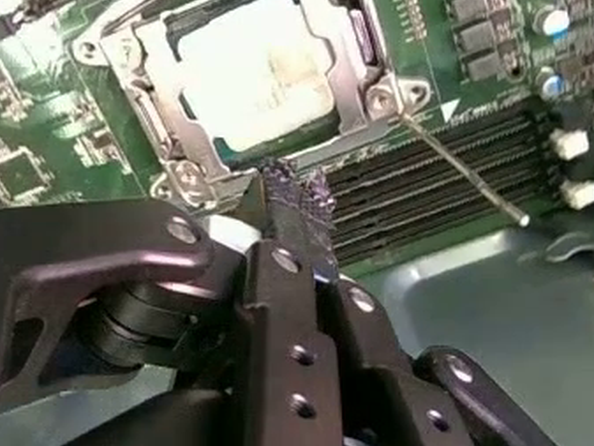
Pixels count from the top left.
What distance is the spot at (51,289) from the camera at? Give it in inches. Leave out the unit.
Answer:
3.4
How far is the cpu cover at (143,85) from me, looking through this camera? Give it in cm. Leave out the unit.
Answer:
22.7
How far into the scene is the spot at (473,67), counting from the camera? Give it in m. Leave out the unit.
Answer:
0.232
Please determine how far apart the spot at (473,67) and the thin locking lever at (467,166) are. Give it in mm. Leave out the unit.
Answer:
37
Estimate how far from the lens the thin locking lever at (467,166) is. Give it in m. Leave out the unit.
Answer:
0.254
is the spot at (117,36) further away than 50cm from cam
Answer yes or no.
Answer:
no
